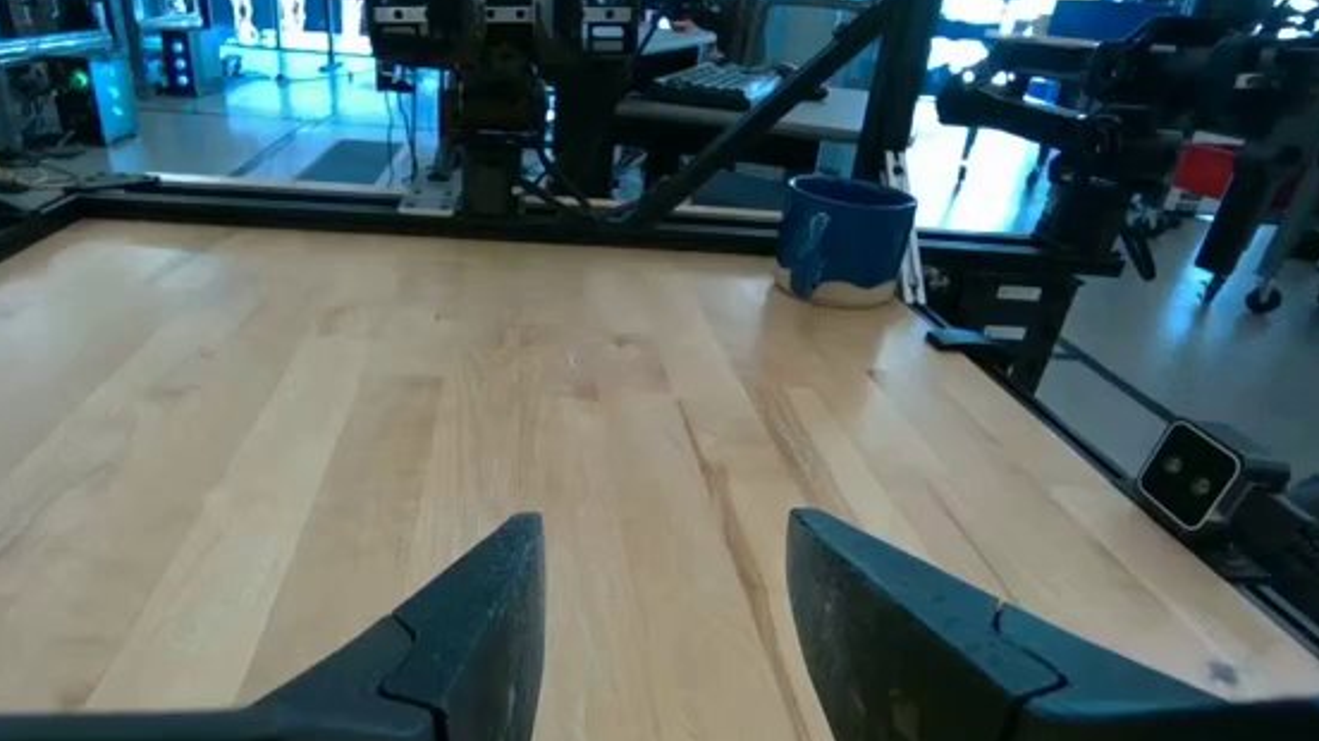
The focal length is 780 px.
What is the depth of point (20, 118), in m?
3.49
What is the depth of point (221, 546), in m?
0.32
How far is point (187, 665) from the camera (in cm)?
26.2
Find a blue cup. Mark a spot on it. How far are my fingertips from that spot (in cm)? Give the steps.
Where the fingertips would meet: at (661, 536), depth ≈ 11.0 cm
Blue cup: at (847, 228), depth ≈ 59.8 cm
Ahead = object depth − fingertip depth = 59.8 − 11.0 = 48.8 cm
Right of the fingertips ≈ 18.9 cm
Down from the fingertips ≈ -15.3 cm
Distance = √(ahead² + right² + down²) = √(48.8² + 18.9² + (-15.3)²) = 54.5 cm
